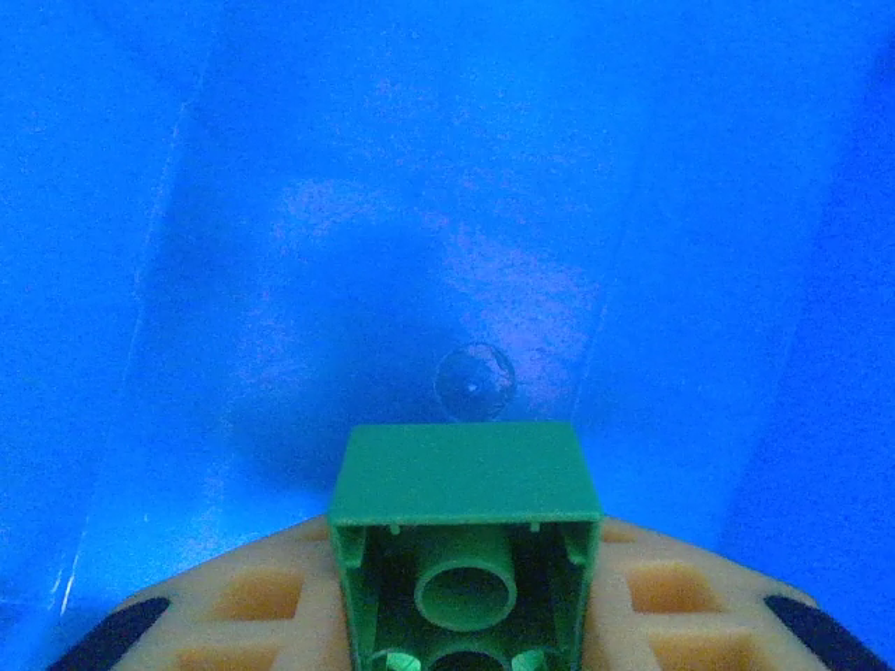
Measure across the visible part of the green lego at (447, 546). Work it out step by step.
Actual size ≈ 3.2 cm
Opposite edges: (333, 546), (596, 546)
Apparent size = 596 - 333 = 263 px
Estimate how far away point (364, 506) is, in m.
0.064
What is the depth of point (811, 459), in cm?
10.6
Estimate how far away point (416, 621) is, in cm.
8.2
